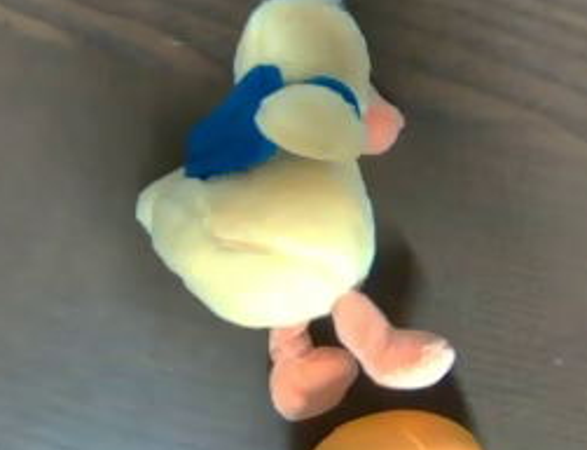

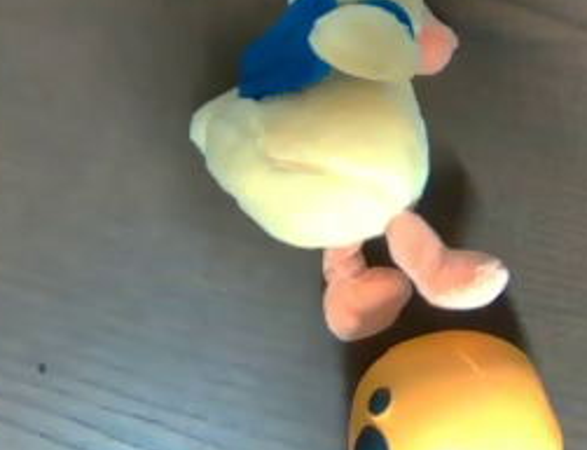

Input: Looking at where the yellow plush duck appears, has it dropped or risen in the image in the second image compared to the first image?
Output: risen
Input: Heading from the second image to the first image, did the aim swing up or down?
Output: up
